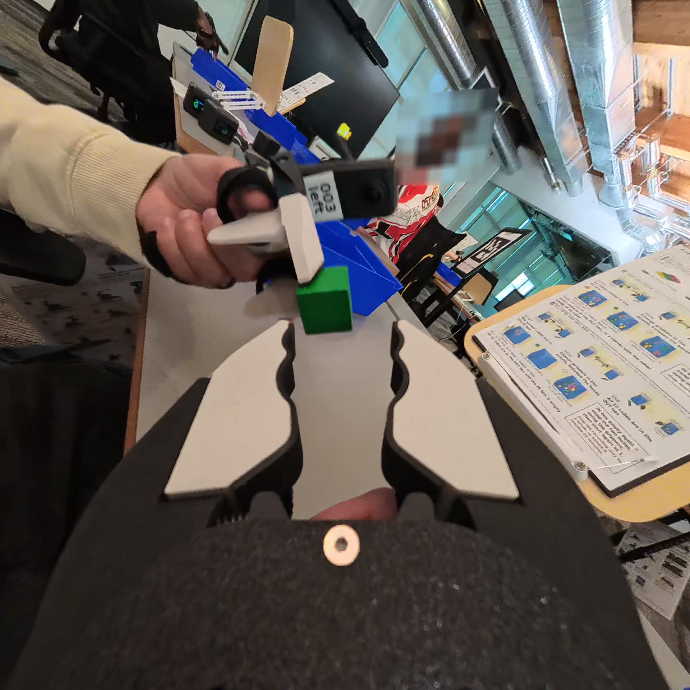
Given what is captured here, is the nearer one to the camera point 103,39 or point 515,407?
point 515,407

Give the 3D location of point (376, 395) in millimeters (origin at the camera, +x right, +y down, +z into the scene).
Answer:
(49, 77, 444)

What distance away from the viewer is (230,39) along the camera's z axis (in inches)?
131.69

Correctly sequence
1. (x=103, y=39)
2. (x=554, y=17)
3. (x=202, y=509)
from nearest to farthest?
(x=202, y=509)
(x=103, y=39)
(x=554, y=17)

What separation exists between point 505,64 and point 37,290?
5.936m

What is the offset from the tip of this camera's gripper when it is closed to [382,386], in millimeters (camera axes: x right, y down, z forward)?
(62, 77, 332)

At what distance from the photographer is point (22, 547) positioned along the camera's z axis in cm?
22.4

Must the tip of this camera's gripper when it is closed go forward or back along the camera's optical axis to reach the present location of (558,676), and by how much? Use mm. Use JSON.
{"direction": "back", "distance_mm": 106}

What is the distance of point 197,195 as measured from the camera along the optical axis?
20.7 centimetres

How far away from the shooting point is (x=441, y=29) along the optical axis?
12.177ft

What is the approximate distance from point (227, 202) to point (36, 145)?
0.170 meters

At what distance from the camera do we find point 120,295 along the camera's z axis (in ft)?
2.087

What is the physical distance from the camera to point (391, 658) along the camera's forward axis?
0.038 m

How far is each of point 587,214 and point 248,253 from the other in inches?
244.39

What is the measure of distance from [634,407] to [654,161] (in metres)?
4.851

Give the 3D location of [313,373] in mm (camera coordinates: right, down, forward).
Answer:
(-42, 38, 379)

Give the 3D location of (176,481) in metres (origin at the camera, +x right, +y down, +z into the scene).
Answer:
(-0.036, 0.030, 0.063)

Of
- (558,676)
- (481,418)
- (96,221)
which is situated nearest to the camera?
(558,676)

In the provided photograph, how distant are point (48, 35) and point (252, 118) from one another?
120.1 centimetres

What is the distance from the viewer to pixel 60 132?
214 millimetres

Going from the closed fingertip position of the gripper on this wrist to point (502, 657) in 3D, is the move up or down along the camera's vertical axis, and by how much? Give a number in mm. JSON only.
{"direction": "down", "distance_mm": 51}

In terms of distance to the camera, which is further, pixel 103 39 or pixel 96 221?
pixel 103 39

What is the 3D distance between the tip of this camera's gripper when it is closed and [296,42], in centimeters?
419.2

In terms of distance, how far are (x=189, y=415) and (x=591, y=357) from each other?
56.7 centimetres

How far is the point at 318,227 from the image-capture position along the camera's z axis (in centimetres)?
65.4

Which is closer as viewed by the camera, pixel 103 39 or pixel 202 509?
pixel 202 509

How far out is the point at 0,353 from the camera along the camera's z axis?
0.304m
